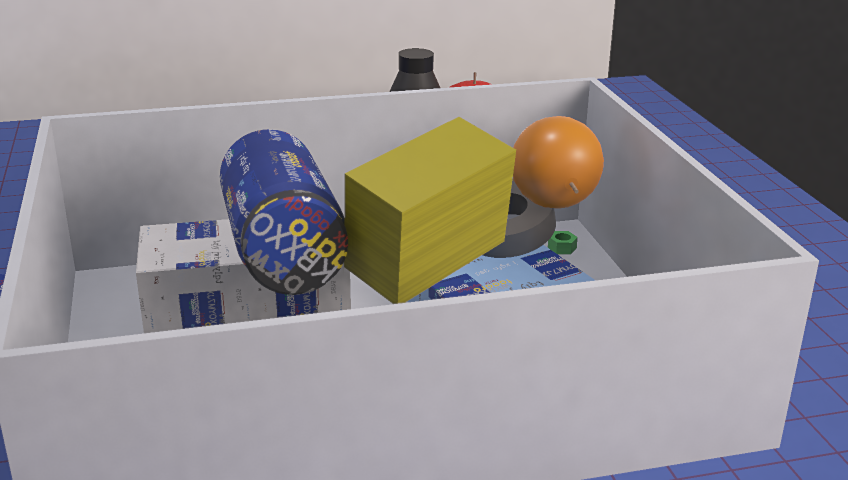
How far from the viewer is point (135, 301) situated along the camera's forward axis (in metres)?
0.711

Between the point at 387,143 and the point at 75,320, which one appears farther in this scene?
the point at 387,143

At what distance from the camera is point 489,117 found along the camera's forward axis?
0.773 metres

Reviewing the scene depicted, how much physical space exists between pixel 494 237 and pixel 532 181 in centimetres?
9.8

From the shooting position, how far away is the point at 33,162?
628mm

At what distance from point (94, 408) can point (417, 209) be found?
18.0 cm

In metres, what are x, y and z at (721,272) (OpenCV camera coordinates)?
(0.148, 0.016, 0.515)

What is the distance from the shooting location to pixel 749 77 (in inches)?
139.02

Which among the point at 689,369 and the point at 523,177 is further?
the point at 523,177

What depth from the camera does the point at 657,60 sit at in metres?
3.691

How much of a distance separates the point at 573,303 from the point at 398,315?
0.087 metres

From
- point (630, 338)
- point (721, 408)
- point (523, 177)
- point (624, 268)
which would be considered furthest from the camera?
point (624, 268)

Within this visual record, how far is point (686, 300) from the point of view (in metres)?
0.518

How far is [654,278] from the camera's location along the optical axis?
508 mm

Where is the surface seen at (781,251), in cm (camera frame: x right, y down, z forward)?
(19.0, 0.6, 54.9)

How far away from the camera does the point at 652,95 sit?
1.111m

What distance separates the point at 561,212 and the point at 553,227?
0.372 ft
